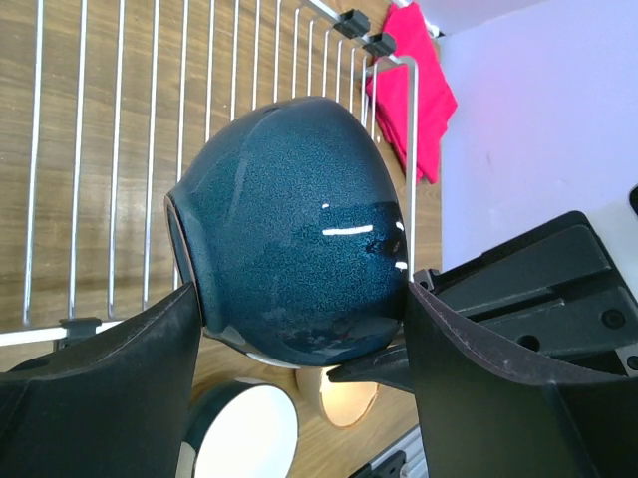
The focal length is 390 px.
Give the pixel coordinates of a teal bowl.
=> column 289, row 249
